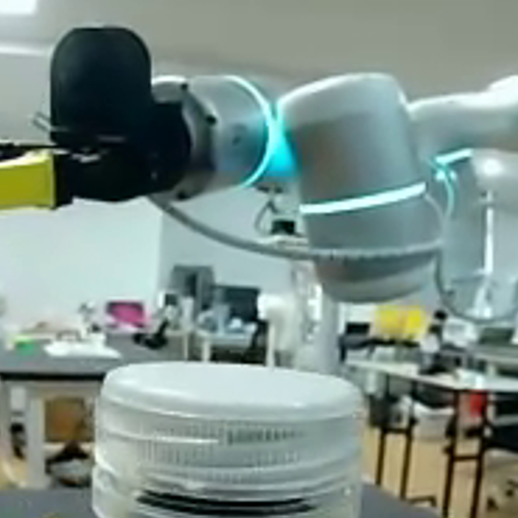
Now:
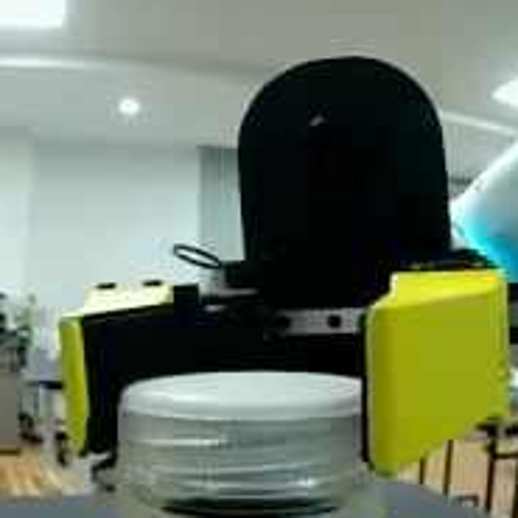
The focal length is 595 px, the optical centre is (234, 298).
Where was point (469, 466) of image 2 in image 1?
[426, 467]
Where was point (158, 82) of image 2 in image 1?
hidden
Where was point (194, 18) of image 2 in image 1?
[165, 9]
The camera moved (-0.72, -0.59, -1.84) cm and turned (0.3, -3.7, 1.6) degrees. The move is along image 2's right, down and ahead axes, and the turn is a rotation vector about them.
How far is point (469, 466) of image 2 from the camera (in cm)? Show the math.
Same point in image 1: (426, 467)
Lens distortion: too large to triangulate
Estimated depth ≈ 341.4 cm
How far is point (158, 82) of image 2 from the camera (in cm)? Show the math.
Same point in image 1: hidden, so can't triangulate
Estimated depth ≈ 284.1 cm
